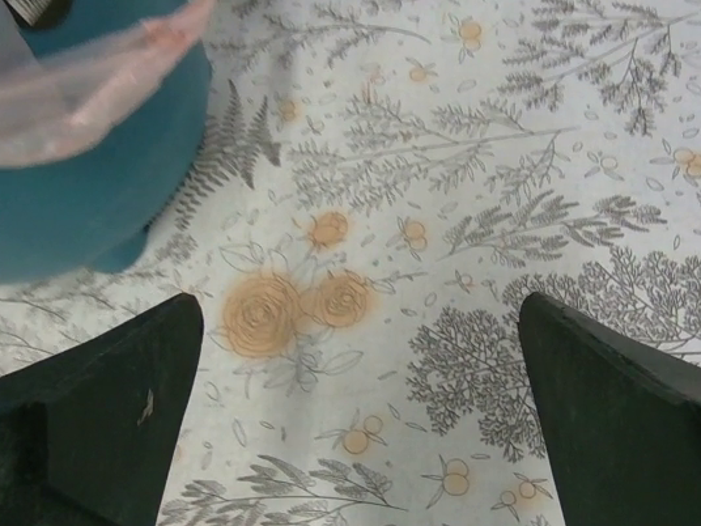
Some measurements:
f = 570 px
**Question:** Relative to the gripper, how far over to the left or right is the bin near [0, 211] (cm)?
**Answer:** 13.7 cm to the left

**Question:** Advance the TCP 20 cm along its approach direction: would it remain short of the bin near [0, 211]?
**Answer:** no

